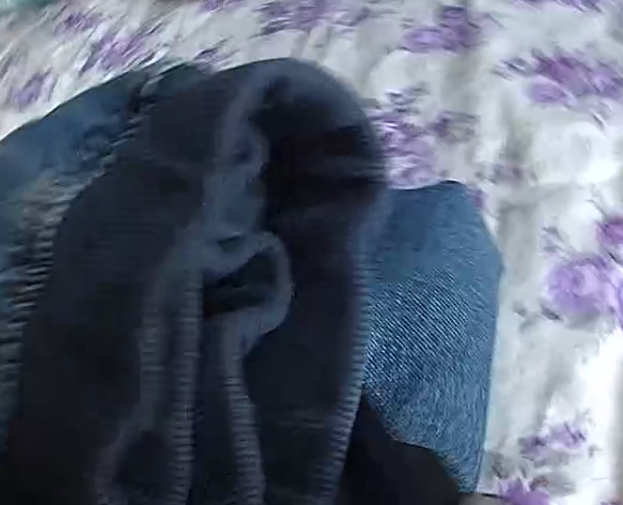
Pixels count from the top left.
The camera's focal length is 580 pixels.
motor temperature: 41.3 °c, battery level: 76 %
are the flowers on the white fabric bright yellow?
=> no, they're purple
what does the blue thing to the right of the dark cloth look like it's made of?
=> it looks like denim.
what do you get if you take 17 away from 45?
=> 28
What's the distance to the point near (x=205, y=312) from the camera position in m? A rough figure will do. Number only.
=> 0.10
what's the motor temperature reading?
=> 41.3 °c
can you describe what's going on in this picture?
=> a dark piece of fabric with stitched edges is bunched up in the foreground, with blue material on either side of it. it's all in front of a pale cloth with a flower print, and parts of the shot are blurry.
